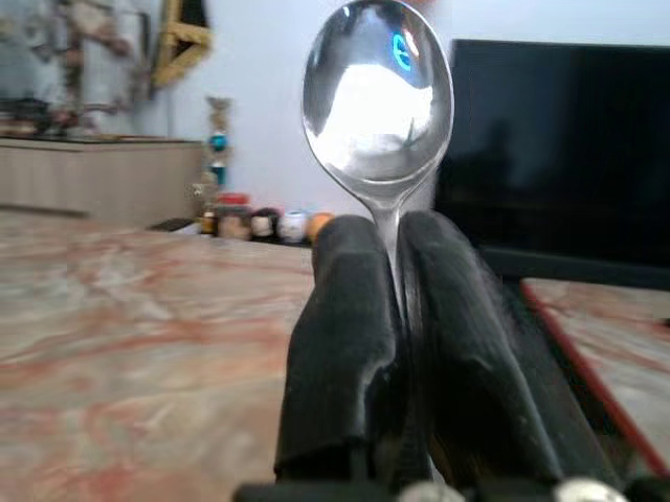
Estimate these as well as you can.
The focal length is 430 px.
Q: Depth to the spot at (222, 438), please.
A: 30.9 centimetres.
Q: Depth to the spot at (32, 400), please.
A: 33.5 centimetres.
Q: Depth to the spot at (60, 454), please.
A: 28.3 centimetres.
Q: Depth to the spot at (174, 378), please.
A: 38.0 centimetres.
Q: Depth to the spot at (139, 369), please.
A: 38.8 centimetres.
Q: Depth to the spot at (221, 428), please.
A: 32.0 centimetres.
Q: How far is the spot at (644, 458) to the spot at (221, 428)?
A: 35.5 centimetres.
